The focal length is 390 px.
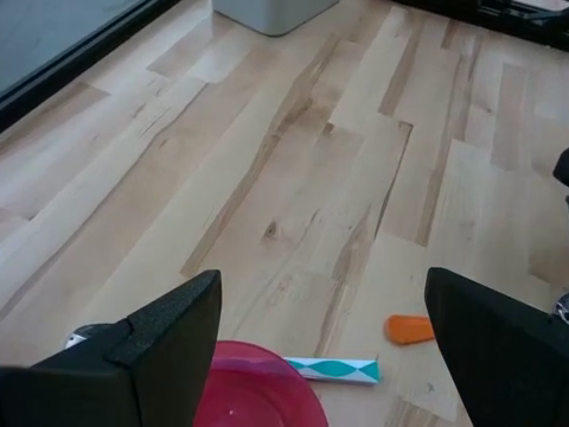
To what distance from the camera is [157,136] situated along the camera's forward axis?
38.2 centimetres

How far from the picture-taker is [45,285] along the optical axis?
0.28m

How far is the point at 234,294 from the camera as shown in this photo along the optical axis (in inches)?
11.40

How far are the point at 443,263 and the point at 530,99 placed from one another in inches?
11.74

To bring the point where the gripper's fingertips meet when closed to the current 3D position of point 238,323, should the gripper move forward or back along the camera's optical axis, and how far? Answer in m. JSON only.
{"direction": "forward", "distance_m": 0.167}

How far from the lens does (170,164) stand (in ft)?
1.19

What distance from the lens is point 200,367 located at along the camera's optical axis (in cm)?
9.0

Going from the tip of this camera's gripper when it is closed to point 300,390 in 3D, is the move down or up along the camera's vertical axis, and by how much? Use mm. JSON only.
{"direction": "down", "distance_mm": 82}

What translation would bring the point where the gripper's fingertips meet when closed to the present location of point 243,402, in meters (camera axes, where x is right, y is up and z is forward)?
(-0.038, -0.100, 0.133)

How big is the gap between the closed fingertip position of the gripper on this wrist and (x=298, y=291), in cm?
19.0

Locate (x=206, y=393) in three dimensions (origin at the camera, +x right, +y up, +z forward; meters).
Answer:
(-0.049, -0.114, 0.241)

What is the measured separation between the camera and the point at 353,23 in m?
0.55

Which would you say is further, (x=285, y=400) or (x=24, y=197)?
(x=24, y=197)

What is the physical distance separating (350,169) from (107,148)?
0.23 meters

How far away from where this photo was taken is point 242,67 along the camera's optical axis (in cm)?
46.4

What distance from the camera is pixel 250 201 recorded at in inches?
13.52

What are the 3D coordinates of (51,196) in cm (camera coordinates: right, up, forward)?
(-19.9, 1.5, 32.9)

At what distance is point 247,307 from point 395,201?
170 millimetres

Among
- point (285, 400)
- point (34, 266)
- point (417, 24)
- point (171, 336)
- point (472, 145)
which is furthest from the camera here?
point (417, 24)

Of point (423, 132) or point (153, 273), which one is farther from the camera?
point (423, 132)

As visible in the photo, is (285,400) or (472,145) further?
(472,145)

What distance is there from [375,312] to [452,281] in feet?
0.68

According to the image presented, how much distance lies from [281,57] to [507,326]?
468 mm

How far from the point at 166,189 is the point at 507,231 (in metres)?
0.31

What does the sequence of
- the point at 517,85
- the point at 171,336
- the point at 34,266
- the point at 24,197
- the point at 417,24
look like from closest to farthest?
the point at 171,336 → the point at 34,266 → the point at 24,197 → the point at 517,85 → the point at 417,24

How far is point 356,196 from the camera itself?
35.7 cm

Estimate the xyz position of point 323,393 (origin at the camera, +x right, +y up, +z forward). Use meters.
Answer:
(0.026, -0.119, 0.253)
